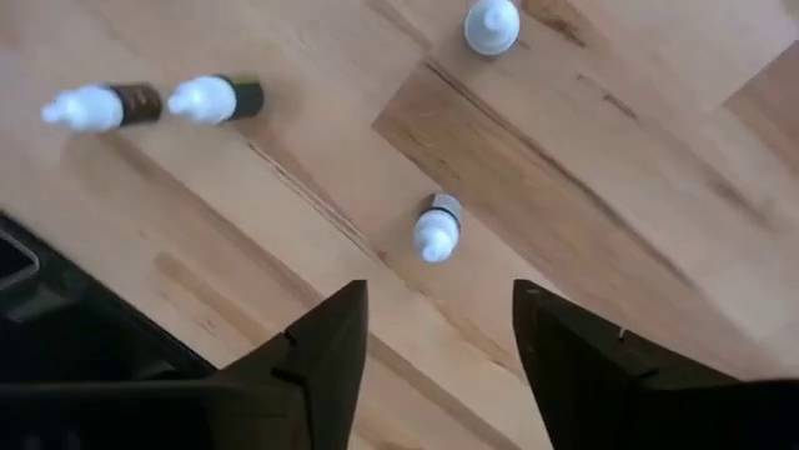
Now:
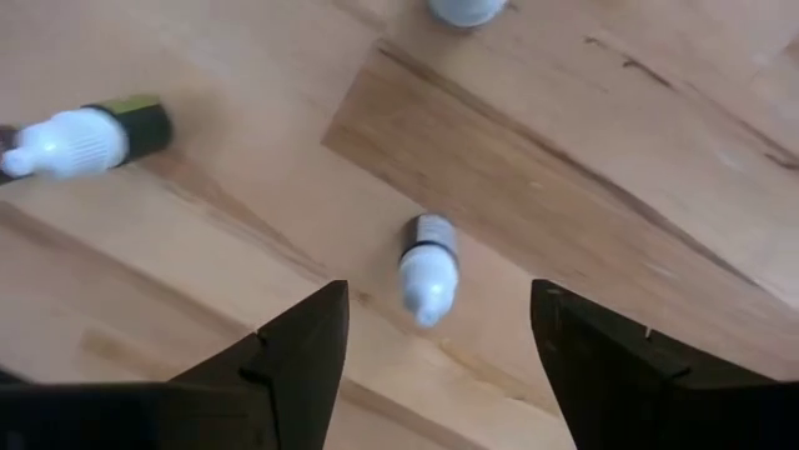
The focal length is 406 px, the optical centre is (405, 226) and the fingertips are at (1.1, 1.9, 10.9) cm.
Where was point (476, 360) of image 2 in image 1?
[463, 322]
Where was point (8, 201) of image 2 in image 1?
[131, 140]
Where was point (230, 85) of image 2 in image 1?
[311, 75]
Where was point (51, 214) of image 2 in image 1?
[159, 155]
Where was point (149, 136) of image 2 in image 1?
[250, 104]
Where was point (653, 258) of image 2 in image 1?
[617, 256]
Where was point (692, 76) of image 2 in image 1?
[655, 114]
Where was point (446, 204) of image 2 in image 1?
[457, 186]
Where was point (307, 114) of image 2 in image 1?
[365, 104]
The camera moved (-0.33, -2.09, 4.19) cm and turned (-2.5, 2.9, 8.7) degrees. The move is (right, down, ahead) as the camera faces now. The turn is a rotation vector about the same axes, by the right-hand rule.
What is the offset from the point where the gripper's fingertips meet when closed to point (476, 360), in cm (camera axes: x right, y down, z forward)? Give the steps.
Same point in image 1: (463, 322)
Lens distortion: small
Without the rotation = (463, 322) rotated by (2.5, -2.9, -8.7) degrees = (454, 295)
Shift in y = 295 - 360 = -65 px
Pixels from centre = 295 - 226 = 69 px
Depth = (focal length * move down - pixels from centre * move ahead) / shift = (406 * (-2.09) - 69 * 4.19) / (-65) = (-848.54 - 289.11) / (-65) = -1137.65 / (-65) = 17.5 cm
Right of the camera = (x - centre x) * depth / focal length = (476 - 405) * 17.5 / 406 = 3.1 cm
Down from the camera = (y - centre y) * depth / focal length = (360 - 226) * 17.5 / 406 = 5.8 cm
From the fingertips = (right, down, depth) - fingertips = (3.1, 5.8, 17.5) - (1.1, 1.9, 10.9) = (2.0, 3.9, 6.6) cm
Between the fingers? no
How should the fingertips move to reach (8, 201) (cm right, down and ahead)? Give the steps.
Same point in image 1: (131, 140)
Lens distortion: small
Without the rotation = (131, 140) rotated by (2.5, -2.9, -8.7) degrees = (86, 164)
Shift in x = 86 - 8 = 78 px
Pixels from centre = 86 - 405 = -319 px
Depth = (focal length * move right - pixels from centre * move ahead) / shift = (406 * (-0.33) - (-319) * 4.19) / 78 = (-133.98 - (-1336.61)) / 78 = 1202.63 / 78 = 15.4 cm
Right of the camera ~ -15.3 cm
Down from the camera ~ -0.9 cm
From the fingertips = (right, down, depth) - fingertips = (-15.3, -0.9, 15.4) - (1.1, 1.9, 10.9) = (-16.4, -2.8, 4.5) cm
Between the fingers? no
